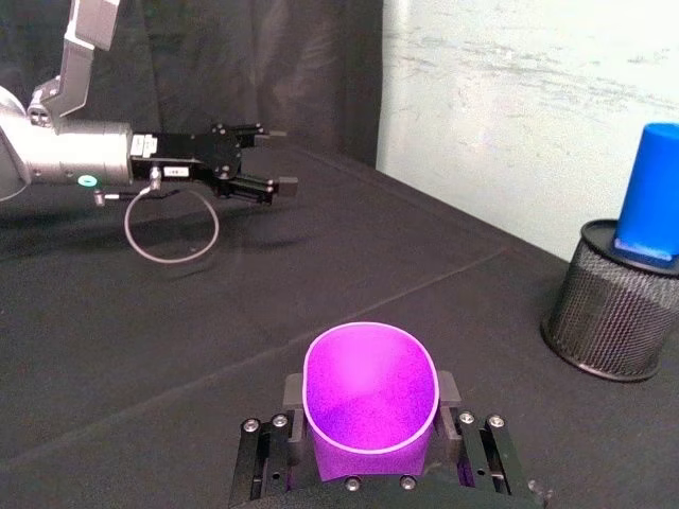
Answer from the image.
| depth to the surface at [348, 492] | 4.0 inches |
| depth to the surface at [22, 429] | 10.2 inches |
| depth to the surface at [274, 461] | 4.9 inches |
| depth to the surface at [609, 475] | 9.8 inches |
| depth to the surface at [498, 258] | 18.6 inches |
| depth to the surface at [483, 143] | 33.4 inches |
